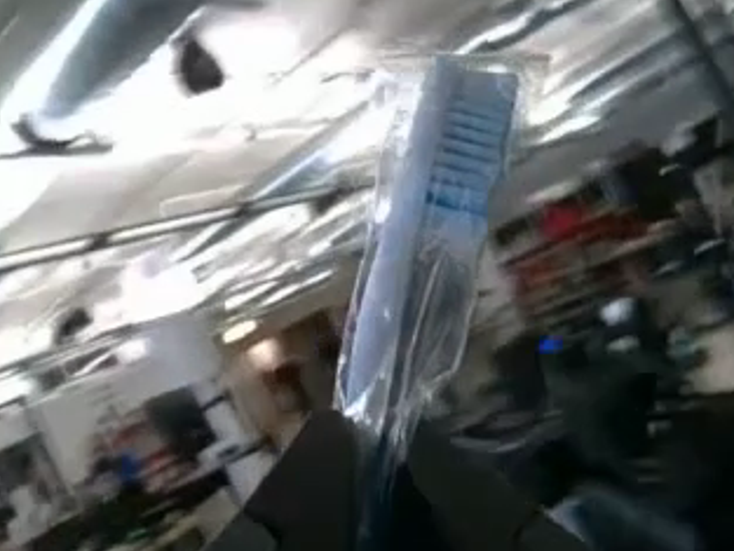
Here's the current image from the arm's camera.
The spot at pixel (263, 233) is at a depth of 5.17 m.
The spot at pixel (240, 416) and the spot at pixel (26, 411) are 1.32 m apart.
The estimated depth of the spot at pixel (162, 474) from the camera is 4.46 m.
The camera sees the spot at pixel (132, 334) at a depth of 4.77 m.
